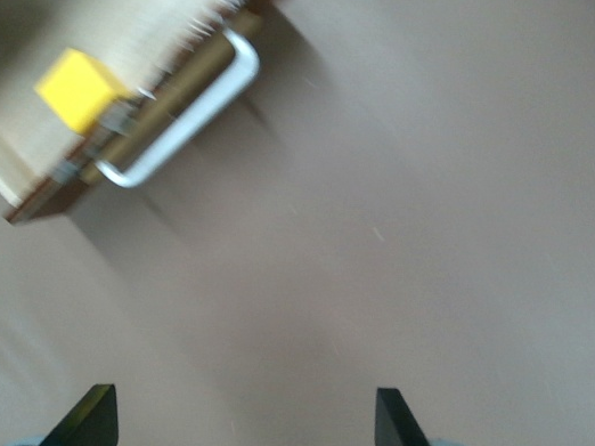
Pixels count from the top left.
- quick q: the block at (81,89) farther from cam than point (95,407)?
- yes
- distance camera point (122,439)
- 57.6 cm
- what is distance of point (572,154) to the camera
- 48.6 cm
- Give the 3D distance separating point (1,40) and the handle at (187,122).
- 20.1 cm
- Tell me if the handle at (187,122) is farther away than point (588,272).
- no
